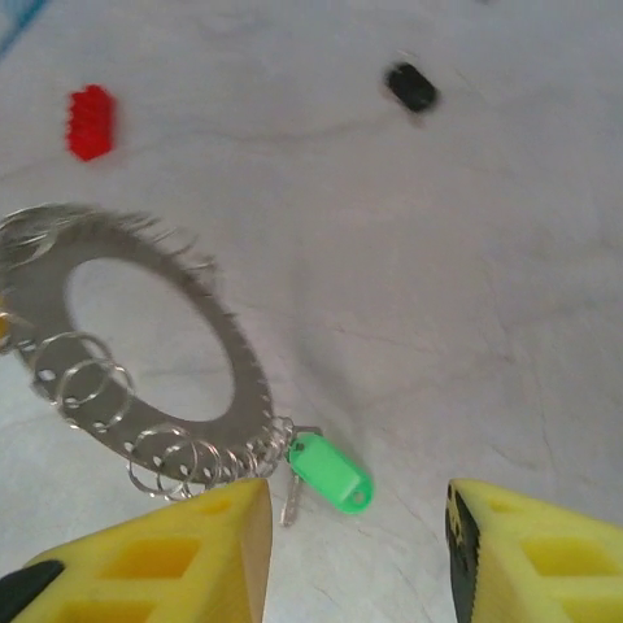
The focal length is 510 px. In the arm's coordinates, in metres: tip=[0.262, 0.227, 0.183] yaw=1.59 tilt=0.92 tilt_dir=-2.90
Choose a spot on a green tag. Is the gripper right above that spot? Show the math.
Green tag: at (330, 474)
Where the gripper would land: (460, 529)
Error right in the image ~ -0.059 m
Error up in the image ~ 0.026 m
Image right, in the arm's axes = (cos(yaw), sin(yaw)) = (cos(1.59), sin(1.59)) = (-0.019, 1.000)
Image up, in the arm's axes = (-sin(yaw), cos(yaw)) = (-1.000, -0.019)
Move = error right * image right + error up * image up = -0.059 * (-0.019, 1.000) + 0.026 * (-1.000, -0.019) = (-0.025, -0.059) m
Target = tip + move = (0.262, 0.227) + (-0.025, -0.059) = (0.237, 0.168) m
Distance to move = sqrt((-0.025)**2 + (-0.059)**2) = 0.064 m
Lined up (within 0.02 m)? 0.064 >= 0.02, so no
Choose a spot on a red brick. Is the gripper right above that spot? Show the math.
Red brick: at (91, 121)
Where the gripper would land: (460, 529)
Error right in the image ~ -0.273 m
Error up in the image ~ 0.321 m
Image right, in the arm's axes = (cos(yaw), sin(yaw)) = (cos(1.59), sin(1.59)) = (-0.019, 1.000)
Image up, in the arm's axes = (-sin(yaw), cos(yaw)) = (-1.000, -0.019)
Move = error right * image right + error up * image up = -0.273 * (-0.019, 1.000) + 0.321 * (-1.000, -0.019) = (-0.316, -0.279) m
Target = tip + move = (0.262, 0.227) + (-0.316, -0.279) = (-0.054, -0.052) m
Distance to move = sqrt((-0.316)**2 + (-0.279)**2) = 0.422 m
Lined up (within 0.02 m)? 0.422 >= 0.02, so no
